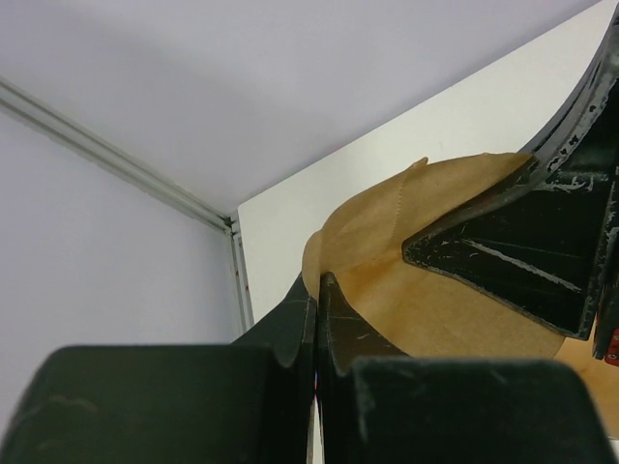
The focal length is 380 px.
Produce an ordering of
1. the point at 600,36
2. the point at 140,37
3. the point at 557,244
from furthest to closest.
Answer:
the point at 600,36
the point at 140,37
the point at 557,244

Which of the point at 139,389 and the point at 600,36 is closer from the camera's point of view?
the point at 139,389

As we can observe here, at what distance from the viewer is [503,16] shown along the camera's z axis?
601mm

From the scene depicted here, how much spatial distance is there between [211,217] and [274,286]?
0.232 metres

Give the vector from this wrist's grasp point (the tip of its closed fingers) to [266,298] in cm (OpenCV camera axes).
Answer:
(-9.0, 10.2, 55.0)

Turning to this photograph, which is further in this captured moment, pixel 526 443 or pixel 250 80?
pixel 250 80

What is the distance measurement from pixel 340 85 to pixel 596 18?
41.4 centimetres

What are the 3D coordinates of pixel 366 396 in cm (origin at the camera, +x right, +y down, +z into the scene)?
(0.4, 1.4, 3.2)

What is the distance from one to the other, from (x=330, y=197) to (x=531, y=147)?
576 millimetres

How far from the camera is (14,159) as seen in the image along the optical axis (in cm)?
49.6

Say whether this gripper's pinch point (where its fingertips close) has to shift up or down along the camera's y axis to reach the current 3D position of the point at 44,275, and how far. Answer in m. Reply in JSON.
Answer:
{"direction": "down", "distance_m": 0.034}

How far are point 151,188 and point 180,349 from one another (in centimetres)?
73.1

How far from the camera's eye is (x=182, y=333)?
62.5 centimetres

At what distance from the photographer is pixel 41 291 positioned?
0.454m

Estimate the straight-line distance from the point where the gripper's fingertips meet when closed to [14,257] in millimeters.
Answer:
463

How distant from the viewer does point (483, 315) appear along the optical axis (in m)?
0.160

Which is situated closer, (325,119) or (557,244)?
(557,244)

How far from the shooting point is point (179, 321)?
630 millimetres

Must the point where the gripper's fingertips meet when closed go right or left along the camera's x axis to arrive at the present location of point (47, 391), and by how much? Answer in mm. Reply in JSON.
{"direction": "left", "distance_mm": 24}

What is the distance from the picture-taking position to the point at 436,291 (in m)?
0.169

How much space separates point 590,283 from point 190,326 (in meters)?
0.619

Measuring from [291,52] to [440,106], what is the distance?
0.284 meters

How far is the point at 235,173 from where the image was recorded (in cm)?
75.3

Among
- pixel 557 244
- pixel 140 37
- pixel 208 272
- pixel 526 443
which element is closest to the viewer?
pixel 526 443

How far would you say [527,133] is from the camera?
0.576 meters

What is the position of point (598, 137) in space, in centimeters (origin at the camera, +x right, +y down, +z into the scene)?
(8.3, -2.8, 10.9)

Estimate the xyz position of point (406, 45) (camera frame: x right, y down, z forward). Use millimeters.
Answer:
(149, -301, 606)
